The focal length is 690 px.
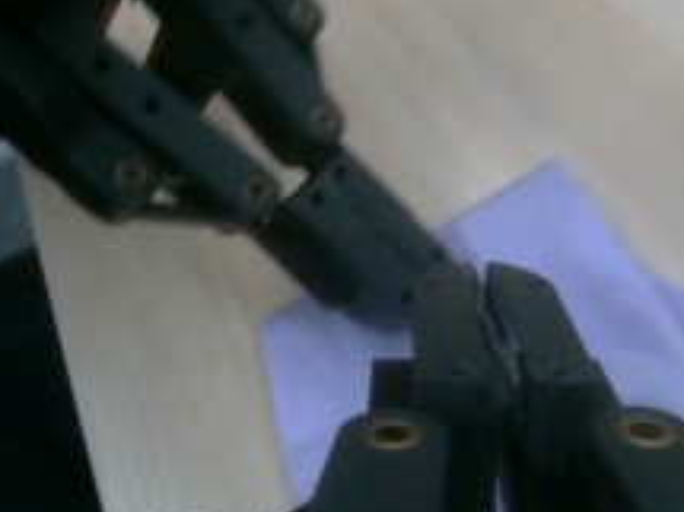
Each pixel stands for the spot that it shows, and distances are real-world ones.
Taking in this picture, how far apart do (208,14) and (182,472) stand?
0.10m

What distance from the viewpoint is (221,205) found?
0.13 m

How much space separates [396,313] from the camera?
0.472 ft

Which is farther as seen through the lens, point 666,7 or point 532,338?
point 666,7

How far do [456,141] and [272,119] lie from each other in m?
0.07

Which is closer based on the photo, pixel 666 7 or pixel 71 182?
pixel 71 182

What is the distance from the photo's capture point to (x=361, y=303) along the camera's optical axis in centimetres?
14.4

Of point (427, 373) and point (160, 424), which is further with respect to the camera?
point (160, 424)

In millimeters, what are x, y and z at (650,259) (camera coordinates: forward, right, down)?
(160, 75, 1)

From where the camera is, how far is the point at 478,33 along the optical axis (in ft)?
0.71

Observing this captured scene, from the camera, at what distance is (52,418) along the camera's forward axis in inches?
10.71

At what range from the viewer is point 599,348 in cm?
15.3

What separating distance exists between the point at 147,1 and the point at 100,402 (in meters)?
0.10

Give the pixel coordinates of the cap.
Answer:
(567, 287)

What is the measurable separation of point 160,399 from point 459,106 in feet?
0.38

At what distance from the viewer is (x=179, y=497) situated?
0.537ft

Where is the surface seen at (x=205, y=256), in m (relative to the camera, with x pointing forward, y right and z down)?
(0.200, -0.038, 0.000)

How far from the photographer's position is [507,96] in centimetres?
19.9
